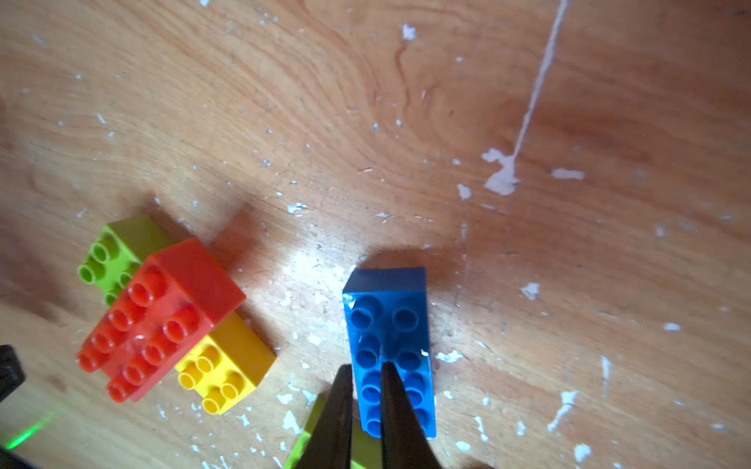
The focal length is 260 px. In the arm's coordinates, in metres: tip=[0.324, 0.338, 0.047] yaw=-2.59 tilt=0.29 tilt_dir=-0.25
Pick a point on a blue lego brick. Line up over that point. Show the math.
Blue lego brick: pixel (388, 324)
Going straight down, the gripper lands at: (374, 361)
Offset right in the image ≈ 0.005 m
Offset up in the image ≈ 0.016 m
Image right, in the arm's axes = (cos(yaw), sin(yaw)) = (cos(-2.59), sin(-2.59)) = (-0.852, -0.524)
Image up, in the arm's axes = (-sin(yaw), cos(yaw)) = (0.524, -0.852)
Move = offset right · image right + offset up · image up = 0.005 · (-0.852, -0.524) + 0.016 · (0.524, -0.852) = (0.004, -0.016) m
Target = tip + move = (0.324, 0.338) + (0.004, -0.016) = (0.328, 0.322) m
Length of the move = √(0.004² + (-0.016)²) = 0.016 m
Lined up before moving (within 0.02 m)? 0.016 < 0.02, so yes
